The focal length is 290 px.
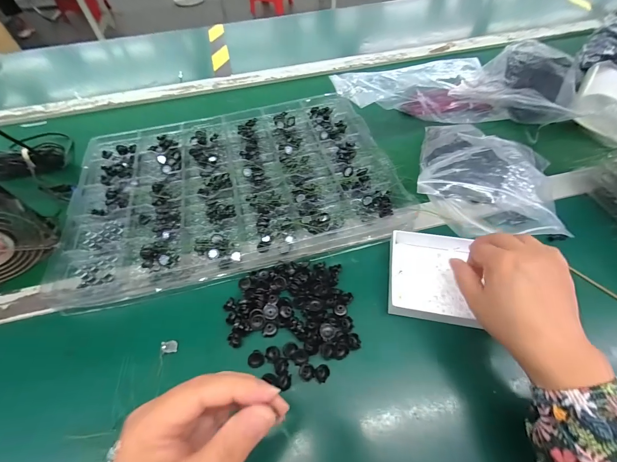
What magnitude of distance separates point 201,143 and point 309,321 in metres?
0.344

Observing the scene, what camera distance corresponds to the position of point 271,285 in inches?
13.37

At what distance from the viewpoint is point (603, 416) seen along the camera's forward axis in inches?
7.54

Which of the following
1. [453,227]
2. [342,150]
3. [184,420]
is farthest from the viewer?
[342,150]

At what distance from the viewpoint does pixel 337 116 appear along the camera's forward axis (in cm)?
51.0

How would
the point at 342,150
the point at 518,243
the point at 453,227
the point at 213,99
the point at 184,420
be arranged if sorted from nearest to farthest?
the point at 184,420 < the point at 518,243 < the point at 453,227 < the point at 342,150 < the point at 213,99

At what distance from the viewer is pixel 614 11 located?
0.734 metres

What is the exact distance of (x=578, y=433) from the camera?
195 mm

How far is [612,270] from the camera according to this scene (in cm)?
38.7

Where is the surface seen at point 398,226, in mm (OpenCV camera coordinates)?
(114, -6, 369)

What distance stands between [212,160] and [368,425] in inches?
18.04

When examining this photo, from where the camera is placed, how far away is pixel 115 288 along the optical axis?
34.6 centimetres

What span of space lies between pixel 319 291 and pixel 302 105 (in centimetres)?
35.5

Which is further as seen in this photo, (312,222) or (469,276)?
(312,222)

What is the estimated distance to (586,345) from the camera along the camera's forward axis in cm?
21.4

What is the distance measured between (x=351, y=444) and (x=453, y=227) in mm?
337

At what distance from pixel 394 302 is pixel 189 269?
9.68 inches

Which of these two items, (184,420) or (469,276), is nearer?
(184,420)

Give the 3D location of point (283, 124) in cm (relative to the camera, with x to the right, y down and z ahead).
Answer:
(-4.4, -18.7, 51.0)

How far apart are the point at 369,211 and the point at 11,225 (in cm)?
43.6

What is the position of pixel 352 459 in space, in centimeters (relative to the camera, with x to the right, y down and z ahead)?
(6.2, 32.3, 41.2)

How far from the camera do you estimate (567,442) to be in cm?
19.6

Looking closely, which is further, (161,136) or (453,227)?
(161,136)
